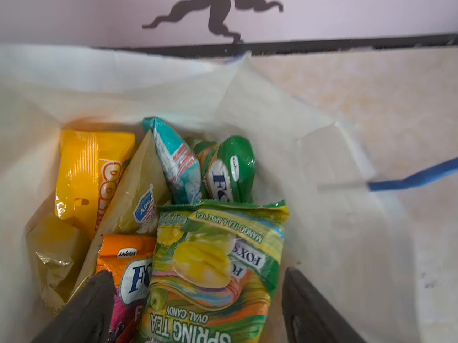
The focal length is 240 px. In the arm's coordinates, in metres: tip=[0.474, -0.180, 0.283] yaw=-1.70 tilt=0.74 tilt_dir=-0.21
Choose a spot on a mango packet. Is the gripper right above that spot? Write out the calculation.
Mango packet: pixel (218, 242)
Spot straight below the gripper: (183, 250)
Gap right in the picture ≈ 0.027 m
Gap up in the picture ≈ 0.007 m
Picture right, in the arm's axes = (cos(yaw), sin(yaw)) = (cos(-1.70), sin(-1.70)) = (-0.129, -0.992)
Picture up, in the arm's axes = (-sin(yaw), cos(yaw)) = (0.992, -0.129)
Move = gap right · picture right + gap up · picture up = 0.027 · (-0.129, -0.992) + 0.007 · (0.992, -0.129) = (0.003, -0.028) m
Goal = tip + move = (0.474, -0.180) + (0.003, -0.028) = (0.477, -0.208) m
Distance to move = √(0.003² + (-0.028)²) = 0.028 m
Lined up (within 0.02 m)? 0.028 ≥ 0.02, so no
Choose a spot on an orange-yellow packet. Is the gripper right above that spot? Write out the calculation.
Orange-yellow packet: pixel (95, 153)
Spot straight below the gripper: (183, 250)
Gap right in the picture ≈ -0.083 m
Gap up in the picture ≈ 0.080 m
Picture right, in the arm's axes = (cos(yaw), sin(yaw)) = (cos(-1.70), sin(-1.70)) = (-0.129, -0.992)
Picture up, in the arm's axes = (-sin(yaw), cos(yaw)) = (0.992, -0.129)
Move = gap right · picture right + gap up · picture up = -0.083 · (-0.129, -0.992) + 0.080 · (0.992, -0.129) = (0.090, 0.072) m
Goal = tip + move = (0.474, -0.180) + (0.090, 0.072) = (0.564, -0.108) m
Distance to move = √(0.090² + 0.072²) = 0.115 m
Lined up (within 0.02 m)? 0.115 ≥ 0.02, so no
